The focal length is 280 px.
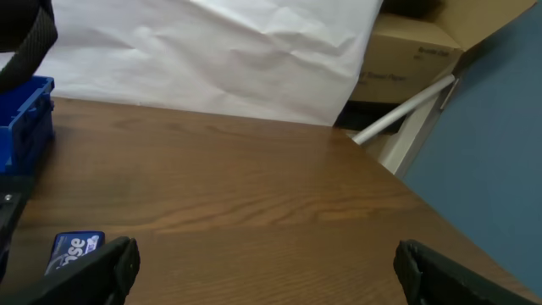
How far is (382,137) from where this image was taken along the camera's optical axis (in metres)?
0.93

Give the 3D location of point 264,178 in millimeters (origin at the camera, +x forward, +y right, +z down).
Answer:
(465, -8, 39)

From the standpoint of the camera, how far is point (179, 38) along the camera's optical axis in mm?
519

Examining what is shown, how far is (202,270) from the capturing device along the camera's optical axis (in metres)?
0.28

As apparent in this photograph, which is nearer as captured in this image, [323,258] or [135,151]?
[323,258]

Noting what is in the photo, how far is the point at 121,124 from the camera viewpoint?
19.19 inches

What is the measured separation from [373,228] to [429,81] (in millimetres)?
560

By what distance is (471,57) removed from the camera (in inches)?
30.22

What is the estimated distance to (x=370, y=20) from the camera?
0.63m

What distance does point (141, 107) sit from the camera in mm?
567

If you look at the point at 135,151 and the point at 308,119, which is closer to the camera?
the point at 135,151

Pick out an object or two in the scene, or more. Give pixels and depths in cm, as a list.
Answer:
- leaning white tube (402,110): 80.4 cm
- creased white sheet (211,51): 55.1 cm
- blue partition (491,152): 70.0 cm
- bare wood-grain counter (253,194): 41.8 cm
- cardboard box (414,51): 70.7 cm

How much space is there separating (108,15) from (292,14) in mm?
338

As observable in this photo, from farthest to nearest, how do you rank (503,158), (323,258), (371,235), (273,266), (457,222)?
(457,222)
(503,158)
(371,235)
(323,258)
(273,266)

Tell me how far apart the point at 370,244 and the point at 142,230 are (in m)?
0.30

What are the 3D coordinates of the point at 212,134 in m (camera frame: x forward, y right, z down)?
(0.549, -0.112, -0.041)

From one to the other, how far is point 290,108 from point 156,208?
0.44m

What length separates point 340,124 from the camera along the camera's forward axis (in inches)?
32.90
